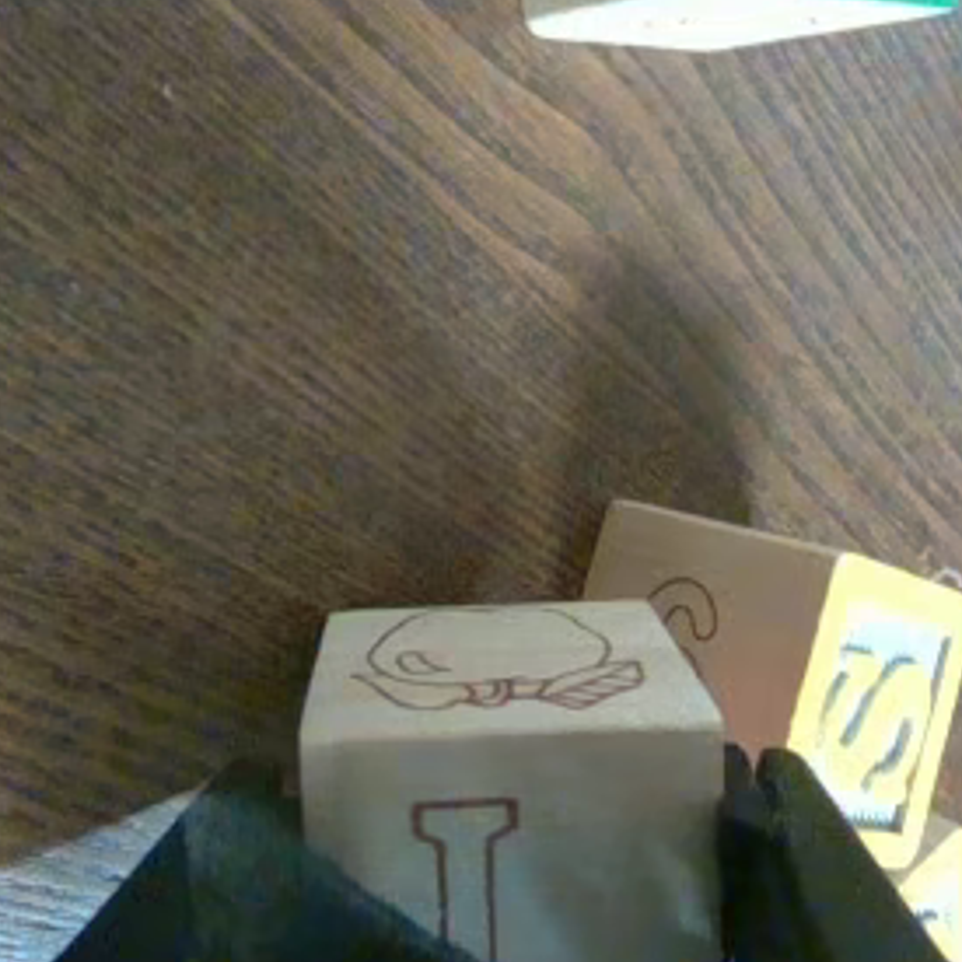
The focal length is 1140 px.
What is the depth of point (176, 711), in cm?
10.2
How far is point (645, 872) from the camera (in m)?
0.079
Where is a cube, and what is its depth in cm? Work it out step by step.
Pixel: (512, 764)
Edge pixels: (306, 811), (715, 811)
Apparent size = 715 - 306 = 409 px
Actual size ≈ 2.8 cm
Depth = focal length · actual size / apparent size = 1140 · 2.8 / 409 = 7.8 cm
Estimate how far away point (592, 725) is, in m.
0.078
